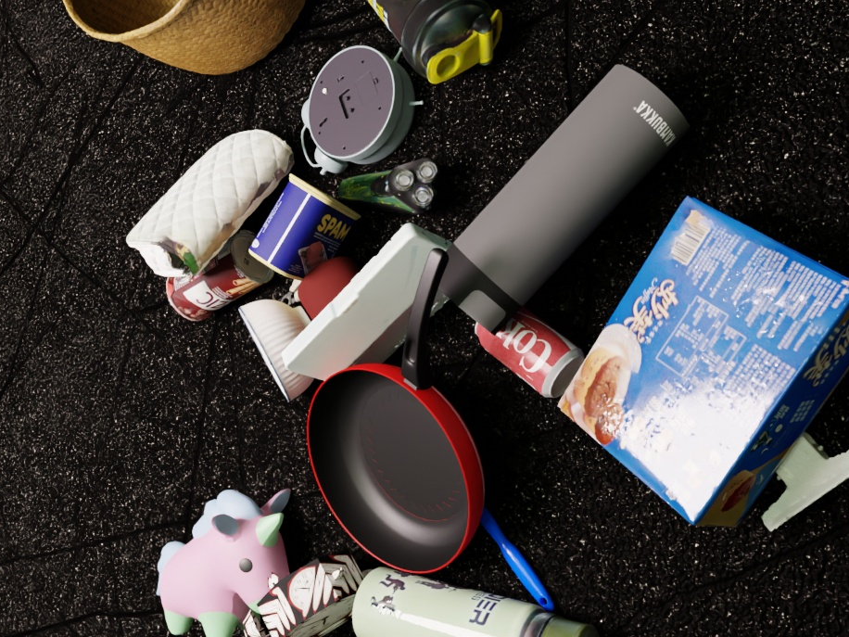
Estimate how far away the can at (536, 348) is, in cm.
77.9
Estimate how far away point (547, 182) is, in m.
0.69
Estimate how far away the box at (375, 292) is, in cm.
82.7
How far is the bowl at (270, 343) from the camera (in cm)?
94.3
